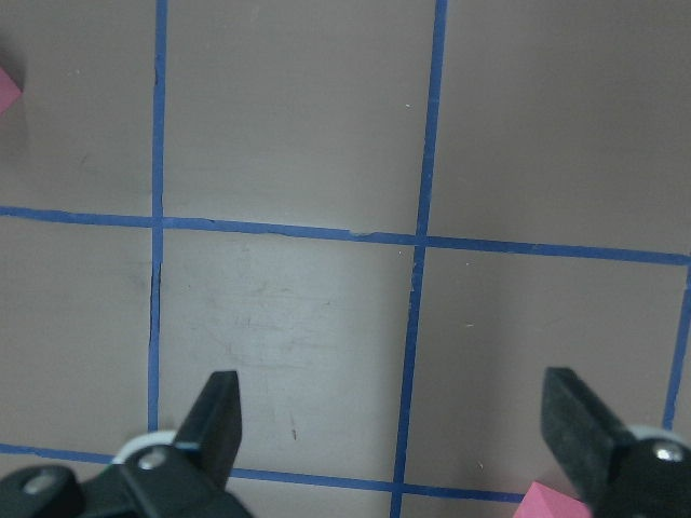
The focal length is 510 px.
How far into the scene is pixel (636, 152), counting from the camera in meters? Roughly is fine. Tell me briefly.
Somewhere near 0.42 m.

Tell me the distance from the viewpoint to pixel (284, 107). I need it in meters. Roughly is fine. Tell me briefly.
0.43 m, roughly.

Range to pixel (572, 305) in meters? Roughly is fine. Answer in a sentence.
It's roughly 0.44 m from the lens.

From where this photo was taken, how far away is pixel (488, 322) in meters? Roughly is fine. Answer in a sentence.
It's roughly 0.45 m from the lens.

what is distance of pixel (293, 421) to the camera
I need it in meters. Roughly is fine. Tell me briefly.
Looks like 0.47 m.

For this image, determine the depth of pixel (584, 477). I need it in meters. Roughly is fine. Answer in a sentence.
Its depth is about 0.12 m.

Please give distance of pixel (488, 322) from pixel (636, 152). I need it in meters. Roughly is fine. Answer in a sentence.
I'd say 0.19 m.

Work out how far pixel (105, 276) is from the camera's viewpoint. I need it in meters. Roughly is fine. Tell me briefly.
Depth: 0.46 m.

